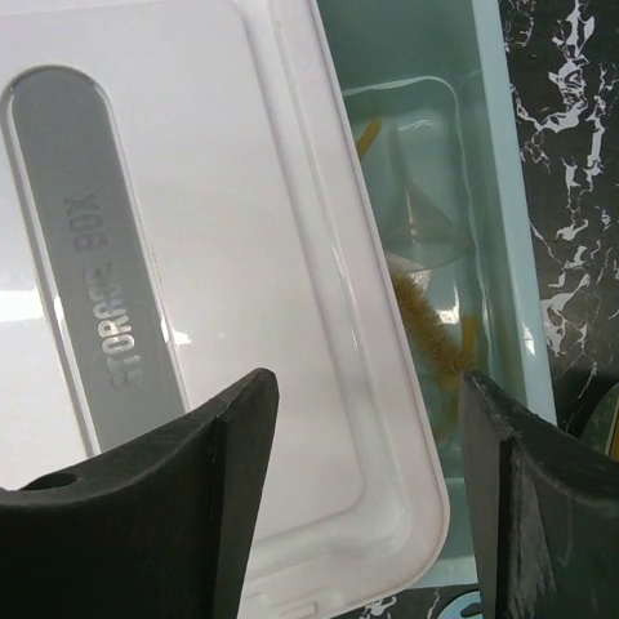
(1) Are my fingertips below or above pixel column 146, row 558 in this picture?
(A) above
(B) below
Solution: A
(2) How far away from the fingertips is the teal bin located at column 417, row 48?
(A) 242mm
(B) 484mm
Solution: A
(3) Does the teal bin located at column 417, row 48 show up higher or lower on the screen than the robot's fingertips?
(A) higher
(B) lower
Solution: A
